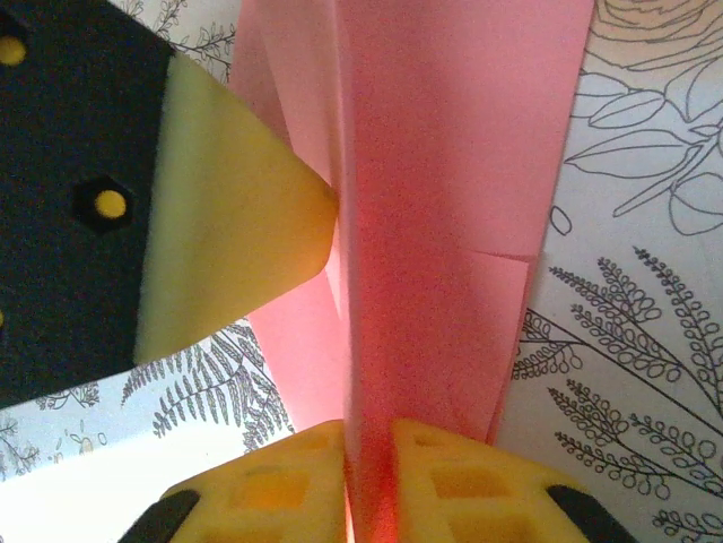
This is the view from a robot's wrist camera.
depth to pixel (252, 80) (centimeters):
12.3
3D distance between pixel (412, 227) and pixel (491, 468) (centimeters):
4.7
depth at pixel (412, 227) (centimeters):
9.2
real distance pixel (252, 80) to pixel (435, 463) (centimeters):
10.8
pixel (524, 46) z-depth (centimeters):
8.2
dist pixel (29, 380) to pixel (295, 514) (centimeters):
3.5
